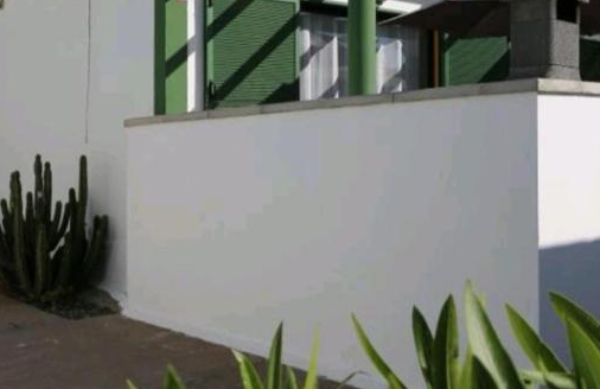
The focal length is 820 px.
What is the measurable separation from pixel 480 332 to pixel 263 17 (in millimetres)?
6814

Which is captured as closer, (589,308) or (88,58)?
(589,308)

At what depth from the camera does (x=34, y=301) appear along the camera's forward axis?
8.31 m

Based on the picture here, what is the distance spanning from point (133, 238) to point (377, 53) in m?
3.46

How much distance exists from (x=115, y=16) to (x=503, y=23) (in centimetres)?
394

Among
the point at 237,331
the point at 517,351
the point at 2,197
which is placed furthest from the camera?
the point at 2,197

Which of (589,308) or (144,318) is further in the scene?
(144,318)

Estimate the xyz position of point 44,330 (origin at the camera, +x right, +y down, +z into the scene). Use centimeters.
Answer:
(-209, 111, 729)

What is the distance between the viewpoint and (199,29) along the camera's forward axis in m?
7.73

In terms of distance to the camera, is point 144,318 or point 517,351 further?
point 144,318

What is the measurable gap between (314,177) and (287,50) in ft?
10.2

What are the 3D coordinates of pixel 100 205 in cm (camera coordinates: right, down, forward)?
(-197, 10, 857)

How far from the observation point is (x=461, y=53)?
996cm

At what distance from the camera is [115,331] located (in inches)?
284

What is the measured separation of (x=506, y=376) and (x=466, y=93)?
10.0ft

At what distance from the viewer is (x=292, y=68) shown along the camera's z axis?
8.46 meters

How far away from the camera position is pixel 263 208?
6079mm

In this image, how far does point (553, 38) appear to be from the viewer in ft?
16.3

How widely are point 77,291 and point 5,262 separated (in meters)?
0.76

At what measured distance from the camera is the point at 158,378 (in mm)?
5722

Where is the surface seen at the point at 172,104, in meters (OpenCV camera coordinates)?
(-1.12, -0.81, 7.52)

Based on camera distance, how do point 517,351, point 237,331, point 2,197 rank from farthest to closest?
point 2,197, point 237,331, point 517,351

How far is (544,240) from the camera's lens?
4228 millimetres
